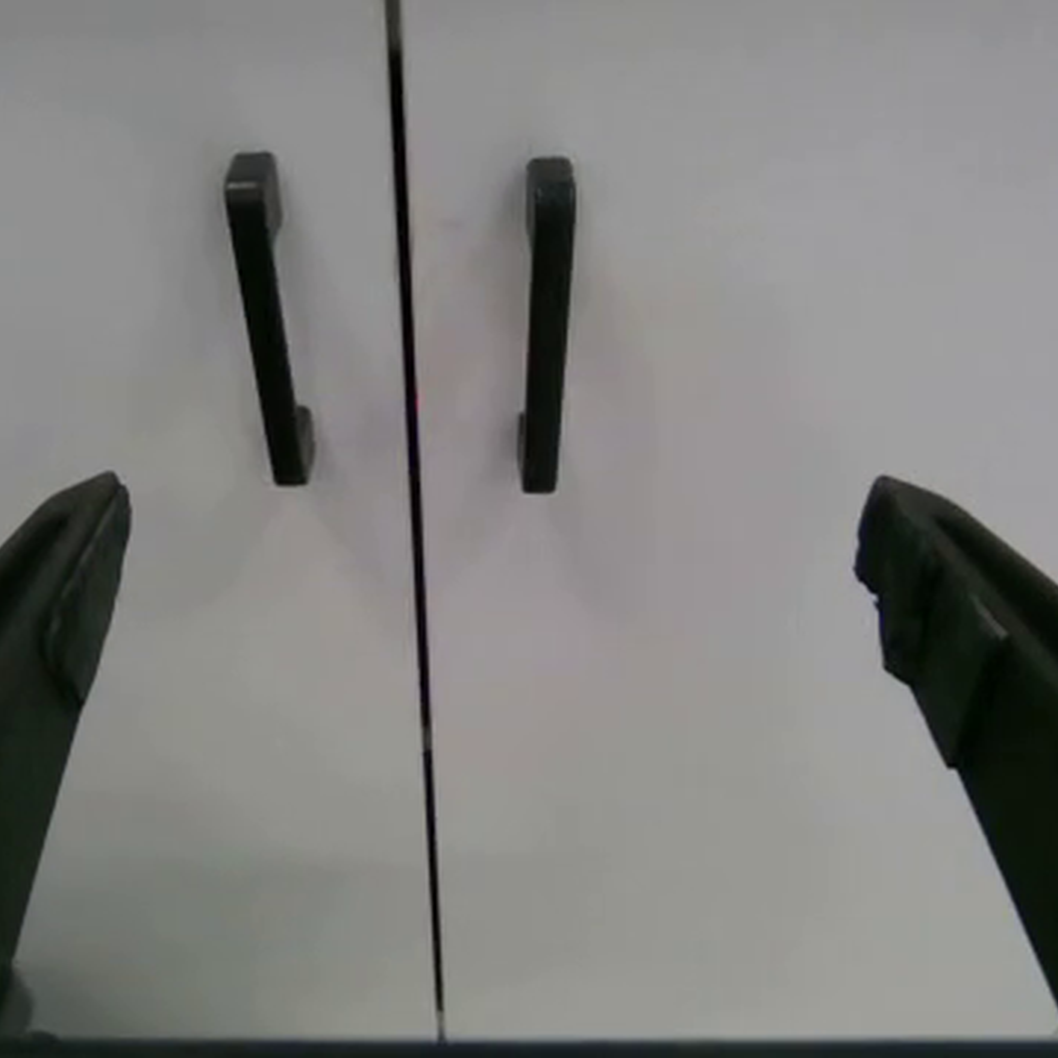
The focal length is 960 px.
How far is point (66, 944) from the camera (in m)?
0.517
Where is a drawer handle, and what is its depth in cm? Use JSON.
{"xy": [251, 186], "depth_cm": 22.6}
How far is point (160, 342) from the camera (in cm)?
27.1
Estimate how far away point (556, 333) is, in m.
0.246
